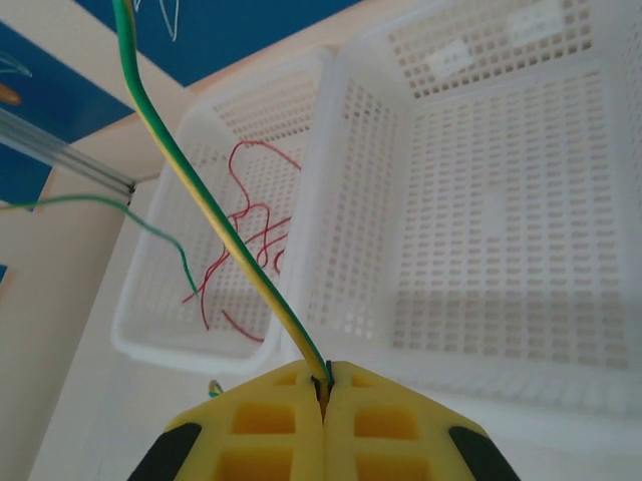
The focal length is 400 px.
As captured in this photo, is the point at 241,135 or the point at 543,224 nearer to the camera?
the point at 543,224

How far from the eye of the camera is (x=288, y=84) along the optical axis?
1.549 ft

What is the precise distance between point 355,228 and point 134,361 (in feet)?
1.397

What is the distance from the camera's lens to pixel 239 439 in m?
0.061

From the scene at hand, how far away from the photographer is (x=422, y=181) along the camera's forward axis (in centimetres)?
40.1

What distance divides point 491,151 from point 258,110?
11.85 inches

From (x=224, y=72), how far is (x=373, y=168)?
246 millimetres

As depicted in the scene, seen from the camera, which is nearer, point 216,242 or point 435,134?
point 435,134

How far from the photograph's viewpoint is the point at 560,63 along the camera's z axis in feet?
1.163

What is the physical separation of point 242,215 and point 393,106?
248 mm

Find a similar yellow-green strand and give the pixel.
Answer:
[232,233]

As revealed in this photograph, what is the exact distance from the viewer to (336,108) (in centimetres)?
37.7

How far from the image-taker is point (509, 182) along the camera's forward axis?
1.142 ft

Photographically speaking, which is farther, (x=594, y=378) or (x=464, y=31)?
(x=464, y=31)

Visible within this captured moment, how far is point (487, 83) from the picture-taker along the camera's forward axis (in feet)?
1.284

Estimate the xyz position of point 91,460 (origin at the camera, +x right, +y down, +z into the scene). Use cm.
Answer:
(-32.5, 31.5, 55.8)

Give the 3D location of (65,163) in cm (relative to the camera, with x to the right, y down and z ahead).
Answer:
(-50.0, -15.2, 77.1)

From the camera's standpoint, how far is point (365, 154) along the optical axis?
0.394 m
